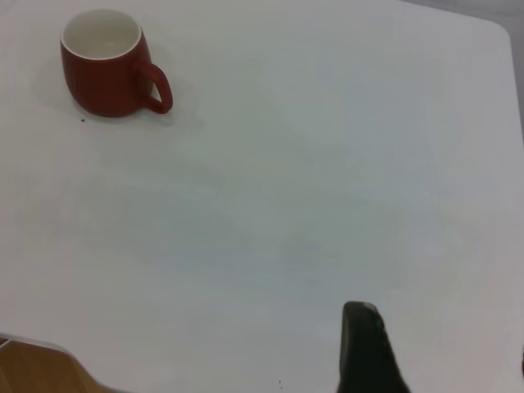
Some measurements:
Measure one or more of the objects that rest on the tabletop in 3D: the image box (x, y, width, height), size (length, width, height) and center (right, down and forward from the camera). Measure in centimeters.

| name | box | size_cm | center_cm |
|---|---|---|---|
| red mug | [61, 10, 112, 107] | [11.1, 8.3, 9.0] | [-15.6, -14.3, 56.1] |

